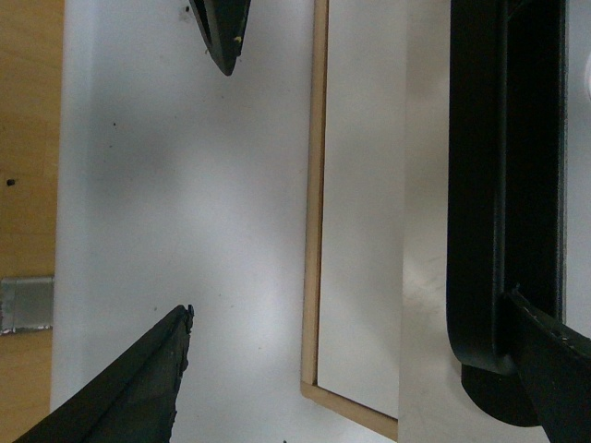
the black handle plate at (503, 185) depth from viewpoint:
8.8 cm
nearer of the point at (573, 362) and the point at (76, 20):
the point at (573, 362)
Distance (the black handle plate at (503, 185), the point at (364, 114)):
17.8 cm
